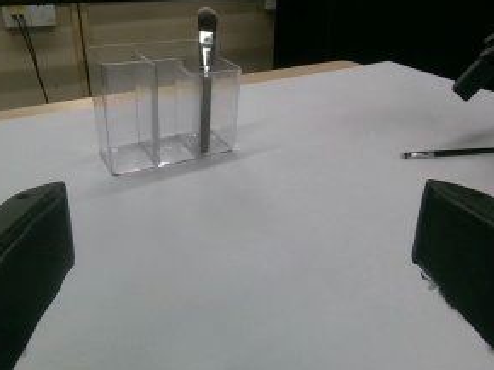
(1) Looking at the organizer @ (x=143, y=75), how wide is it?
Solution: 12.7 cm
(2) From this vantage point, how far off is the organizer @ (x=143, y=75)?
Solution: 29.6 cm
